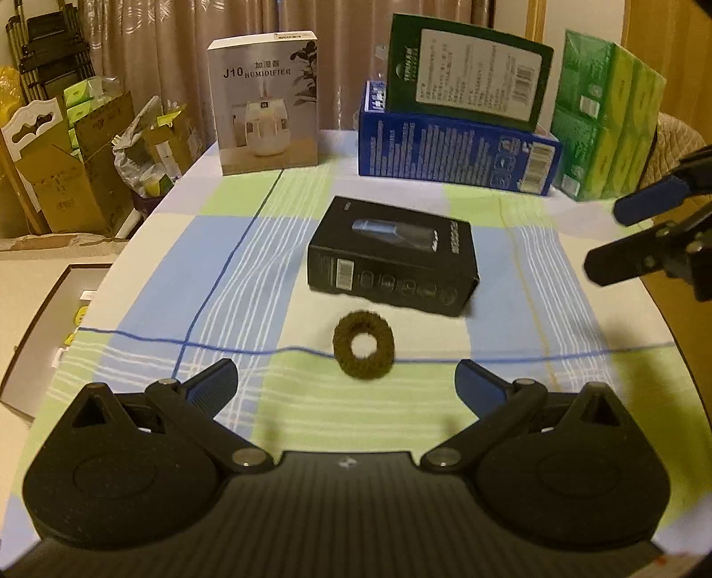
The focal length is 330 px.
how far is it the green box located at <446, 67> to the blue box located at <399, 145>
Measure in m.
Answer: 0.117 m.
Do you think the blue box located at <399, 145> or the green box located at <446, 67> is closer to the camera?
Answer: The green box.
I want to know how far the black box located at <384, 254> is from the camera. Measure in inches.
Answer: 9.5 in.
